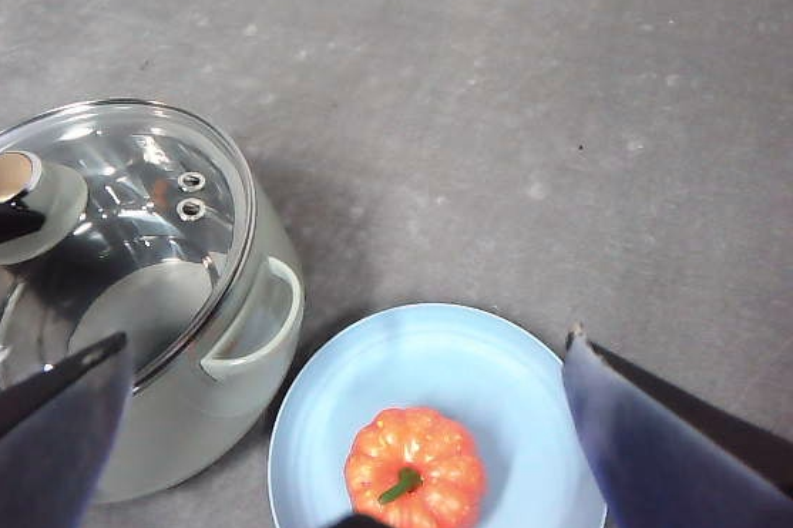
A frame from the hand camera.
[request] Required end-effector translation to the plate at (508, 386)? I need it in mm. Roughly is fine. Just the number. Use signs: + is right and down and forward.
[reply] [+105, +176, +236]
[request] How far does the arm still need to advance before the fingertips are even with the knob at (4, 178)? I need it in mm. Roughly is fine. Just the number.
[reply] 210
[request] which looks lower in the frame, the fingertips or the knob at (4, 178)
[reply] the fingertips
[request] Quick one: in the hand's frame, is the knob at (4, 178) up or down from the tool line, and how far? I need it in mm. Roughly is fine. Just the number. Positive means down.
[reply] +27
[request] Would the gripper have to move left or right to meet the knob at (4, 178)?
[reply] left
